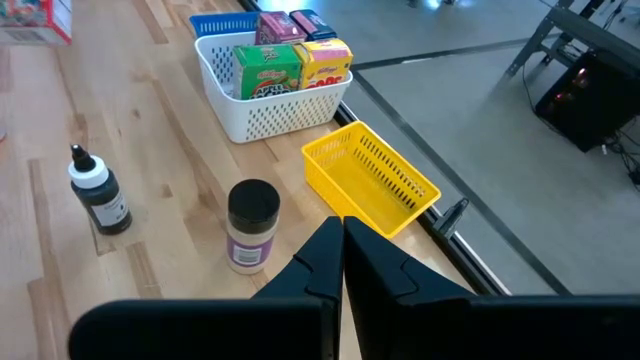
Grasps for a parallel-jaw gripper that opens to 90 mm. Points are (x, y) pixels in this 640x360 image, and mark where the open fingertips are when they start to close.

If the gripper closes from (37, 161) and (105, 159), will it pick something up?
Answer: No

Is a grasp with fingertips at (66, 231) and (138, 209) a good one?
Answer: No

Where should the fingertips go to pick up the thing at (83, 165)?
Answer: [[57, 191], [122, 167]]

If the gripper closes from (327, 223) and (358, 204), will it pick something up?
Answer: Yes

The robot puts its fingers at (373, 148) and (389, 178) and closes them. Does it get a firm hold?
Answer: No

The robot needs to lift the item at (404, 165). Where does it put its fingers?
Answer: [[295, 189], [341, 184]]

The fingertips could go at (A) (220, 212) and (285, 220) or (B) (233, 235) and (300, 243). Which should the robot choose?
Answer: A

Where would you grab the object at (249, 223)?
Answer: [[216, 216], [287, 222]]

